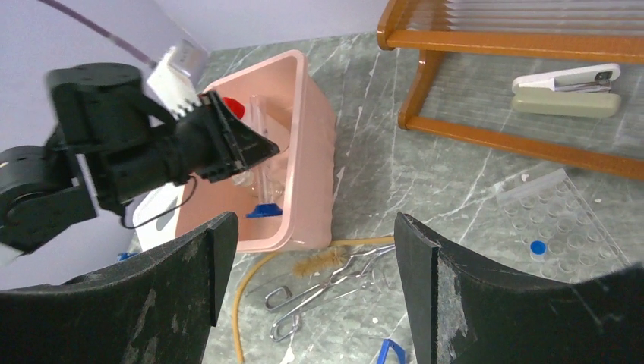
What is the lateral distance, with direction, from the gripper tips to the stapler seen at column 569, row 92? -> 28.6 cm right
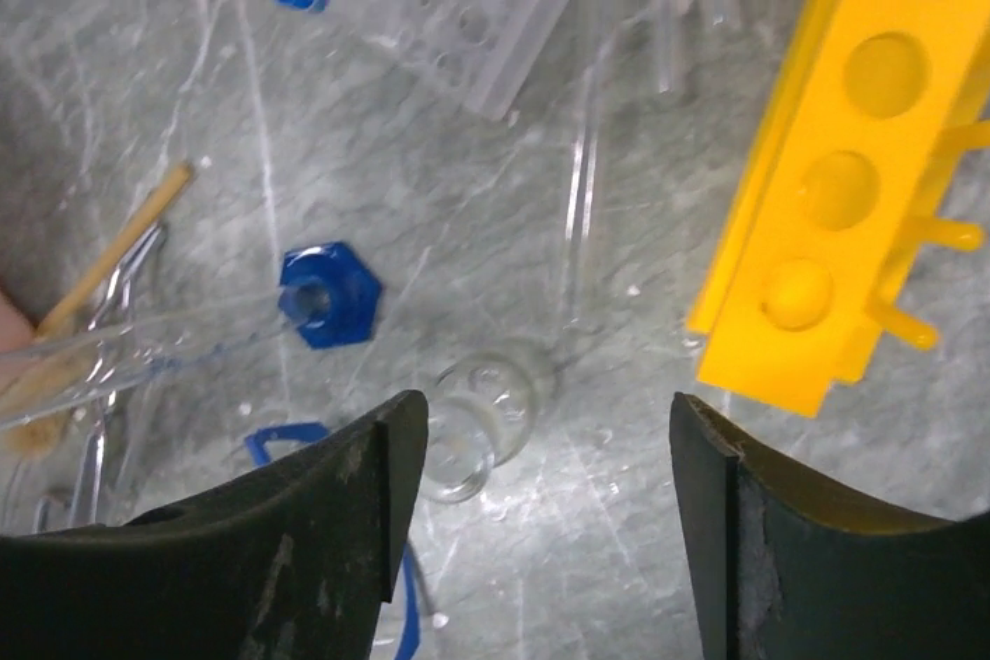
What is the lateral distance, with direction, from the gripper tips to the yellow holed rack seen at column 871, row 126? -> 8.9 cm right
